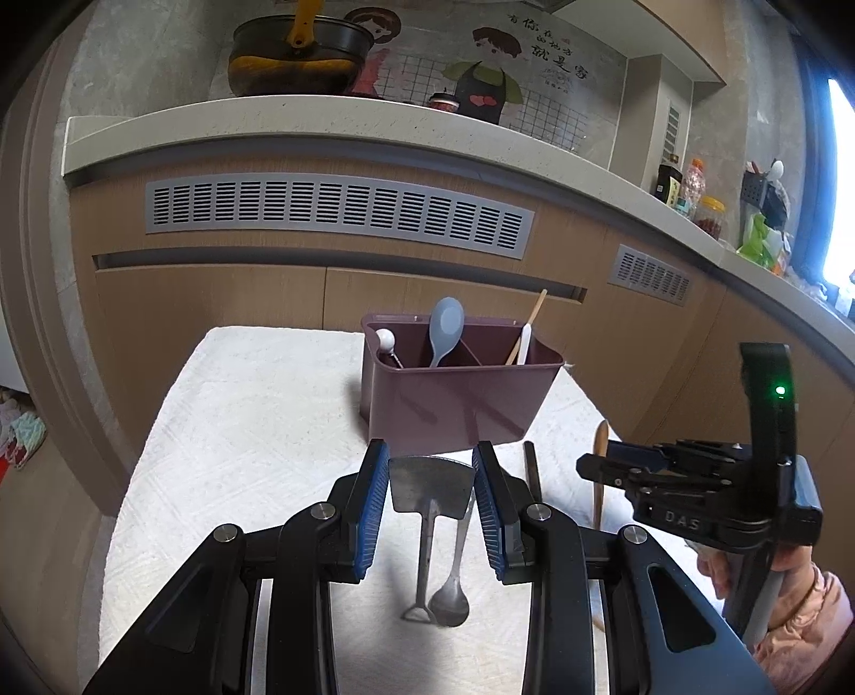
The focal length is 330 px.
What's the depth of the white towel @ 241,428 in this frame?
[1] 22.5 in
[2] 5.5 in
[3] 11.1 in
3
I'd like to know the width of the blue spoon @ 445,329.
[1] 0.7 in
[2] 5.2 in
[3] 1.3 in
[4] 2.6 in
3
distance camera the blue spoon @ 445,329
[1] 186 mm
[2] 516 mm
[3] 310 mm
3
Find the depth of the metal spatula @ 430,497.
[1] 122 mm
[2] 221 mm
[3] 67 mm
1
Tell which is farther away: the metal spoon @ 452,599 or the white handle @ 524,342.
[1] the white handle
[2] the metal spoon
1
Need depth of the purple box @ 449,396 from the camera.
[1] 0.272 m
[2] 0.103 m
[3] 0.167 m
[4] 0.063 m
1
